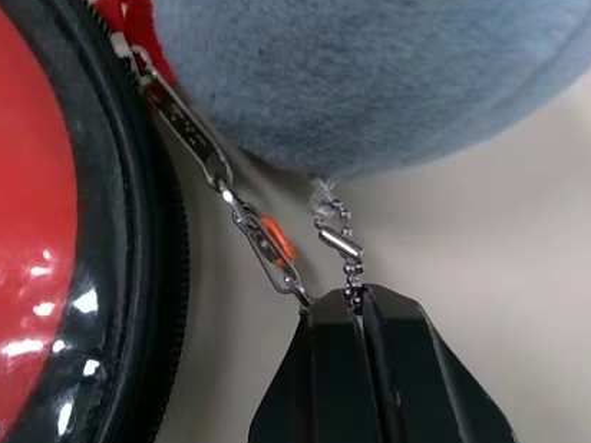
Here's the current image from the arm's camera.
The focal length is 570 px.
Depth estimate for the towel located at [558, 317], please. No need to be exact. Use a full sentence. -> I'd need a view that shows the towel, and this one doesn't.
Are the camera and the grey plush charm located at [393, 30] more than 200 mm apart? -> no
